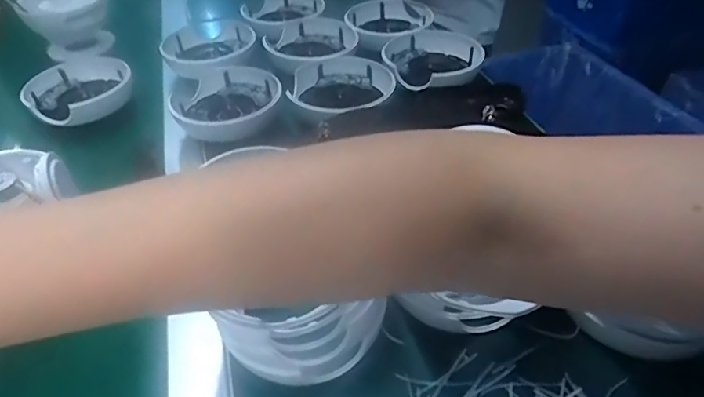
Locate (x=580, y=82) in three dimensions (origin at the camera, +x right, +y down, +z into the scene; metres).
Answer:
(0.442, -0.224, 0.955)

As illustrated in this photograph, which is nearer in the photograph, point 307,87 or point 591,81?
point 307,87

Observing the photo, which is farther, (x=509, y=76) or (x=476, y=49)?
(x=509, y=76)

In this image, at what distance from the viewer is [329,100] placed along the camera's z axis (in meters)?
0.565

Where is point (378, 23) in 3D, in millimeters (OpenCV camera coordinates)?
(39, -257, 728)

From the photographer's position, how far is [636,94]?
0.919 metres

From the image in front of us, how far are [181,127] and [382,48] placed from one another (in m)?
0.258

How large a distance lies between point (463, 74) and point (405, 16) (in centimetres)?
22.6

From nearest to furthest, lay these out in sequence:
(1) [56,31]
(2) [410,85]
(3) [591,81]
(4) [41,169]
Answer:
1. (4) [41,169]
2. (2) [410,85]
3. (1) [56,31]
4. (3) [591,81]

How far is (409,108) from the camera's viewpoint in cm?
55.8

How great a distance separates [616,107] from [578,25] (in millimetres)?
773

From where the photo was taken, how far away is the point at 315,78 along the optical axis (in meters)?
0.570

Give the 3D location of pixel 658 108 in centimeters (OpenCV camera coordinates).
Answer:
(57.7, -16.9, 93.0)

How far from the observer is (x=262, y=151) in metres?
0.324

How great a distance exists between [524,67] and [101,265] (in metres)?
0.971

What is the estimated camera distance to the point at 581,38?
5.341 feet

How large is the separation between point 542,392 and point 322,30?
0.514 m

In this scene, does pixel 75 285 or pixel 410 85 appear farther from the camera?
pixel 410 85

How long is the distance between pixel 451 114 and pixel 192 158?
284 mm

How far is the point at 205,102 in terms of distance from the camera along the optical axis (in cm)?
56.5

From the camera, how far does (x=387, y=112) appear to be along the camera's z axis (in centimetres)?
50.9

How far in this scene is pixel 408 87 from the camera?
56.5 centimetres

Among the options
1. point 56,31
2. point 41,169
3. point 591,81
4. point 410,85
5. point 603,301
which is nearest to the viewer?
point 603,301
